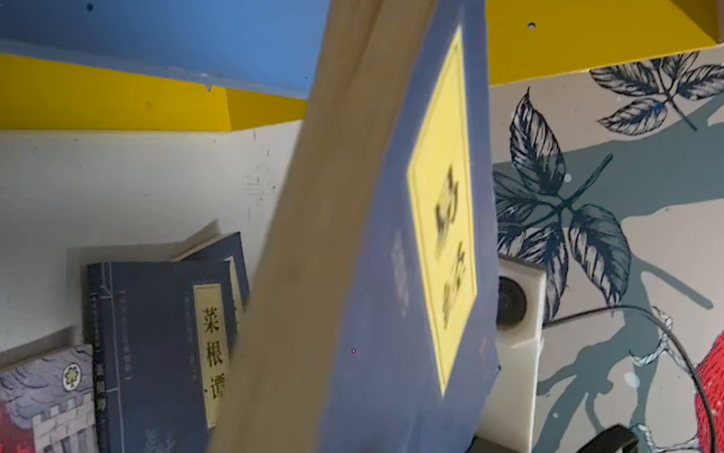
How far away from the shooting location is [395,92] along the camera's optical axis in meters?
0.081

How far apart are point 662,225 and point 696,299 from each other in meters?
0.093

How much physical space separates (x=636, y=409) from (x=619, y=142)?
31.7 centimetres

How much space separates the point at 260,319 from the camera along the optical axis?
71 millimetres

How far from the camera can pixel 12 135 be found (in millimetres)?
325

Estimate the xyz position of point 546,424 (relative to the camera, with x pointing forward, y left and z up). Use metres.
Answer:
(0.833, -0.245, -0.245)

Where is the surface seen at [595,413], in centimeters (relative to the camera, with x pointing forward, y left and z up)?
(81.2, -30.4, -22.4)

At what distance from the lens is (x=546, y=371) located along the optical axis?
824 millimetres

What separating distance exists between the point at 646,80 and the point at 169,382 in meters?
0.640

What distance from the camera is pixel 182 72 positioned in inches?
8.77

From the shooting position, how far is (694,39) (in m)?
0.433

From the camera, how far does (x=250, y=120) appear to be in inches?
21.13

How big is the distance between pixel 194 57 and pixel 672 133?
26.64 inches

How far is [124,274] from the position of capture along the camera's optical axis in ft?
1.240

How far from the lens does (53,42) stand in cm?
15.9

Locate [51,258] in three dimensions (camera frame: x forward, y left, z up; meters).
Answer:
(0.344, 0.172, -0.016)
